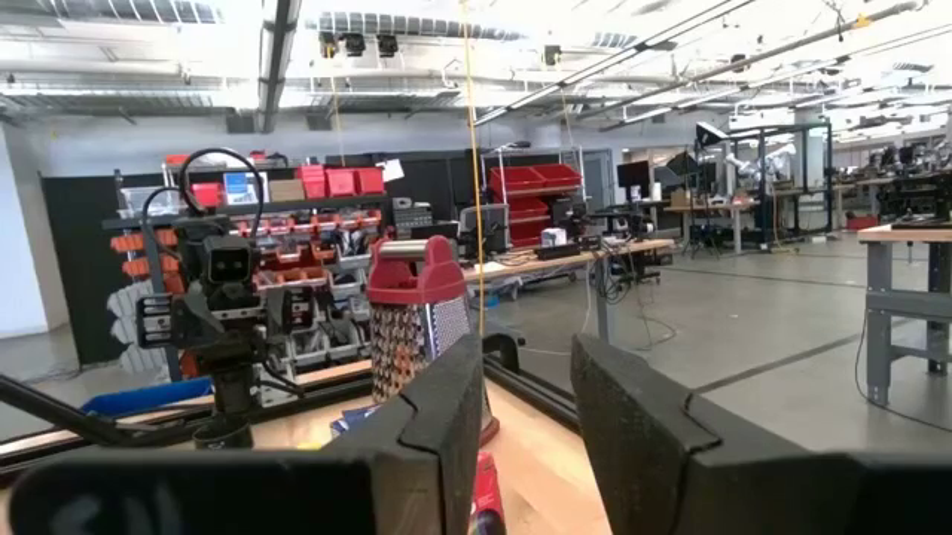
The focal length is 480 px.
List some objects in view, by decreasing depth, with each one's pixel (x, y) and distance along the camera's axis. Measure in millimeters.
- wooden workbench: [734, 208]; 5622 mm
- computer monitor: [638, 174]; 5035 mm
- red storage bin: [554, 174]; 5004 mm
- red storage bin: [518, 179]; 4866 mm
- red storage bin: [519, 210]; 4709 mm
- computer monitor: [494, 217]; 3445 mm
- wooden workbench: [533, 265]; 2632 mm
- red storage bin: [369, 180]; 2329 mm
- red storage bin: [341, 182]; 2269 mm
- red storage bin: [313, 177]; 2224 mm
- wooden workbench: [884, 302]; 2182 mm
- cardboard box: [281, 190]; 2177 mm
- wooden workbench: [548, 483]; 467 mm

